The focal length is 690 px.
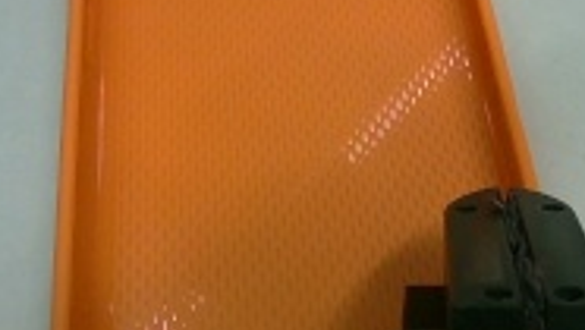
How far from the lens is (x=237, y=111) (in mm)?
130

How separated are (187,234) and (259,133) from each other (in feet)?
0.073

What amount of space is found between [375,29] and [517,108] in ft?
0.105

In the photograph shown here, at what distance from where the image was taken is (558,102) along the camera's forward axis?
0.124m

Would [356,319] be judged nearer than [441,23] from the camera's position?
Yes

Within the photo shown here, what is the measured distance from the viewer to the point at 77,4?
0.142 metres

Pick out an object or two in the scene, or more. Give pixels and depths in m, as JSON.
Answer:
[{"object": "case", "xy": [259, 146], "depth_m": 0.126}]

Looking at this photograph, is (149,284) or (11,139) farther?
(11,139)

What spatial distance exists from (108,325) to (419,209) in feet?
0.174

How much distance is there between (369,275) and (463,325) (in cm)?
5.1

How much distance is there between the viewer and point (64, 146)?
12.8 centimetres

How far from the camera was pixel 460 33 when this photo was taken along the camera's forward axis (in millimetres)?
133

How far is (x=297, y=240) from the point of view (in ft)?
0.380

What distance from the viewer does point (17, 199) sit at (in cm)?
12.9

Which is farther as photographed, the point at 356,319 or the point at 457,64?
the point at 457,64

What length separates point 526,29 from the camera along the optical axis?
0.437 feet

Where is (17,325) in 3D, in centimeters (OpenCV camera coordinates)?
(-4.2, 2.6, 11.7)

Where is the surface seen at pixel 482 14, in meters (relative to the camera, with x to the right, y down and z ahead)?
(0.037, -0.029, 0.130)
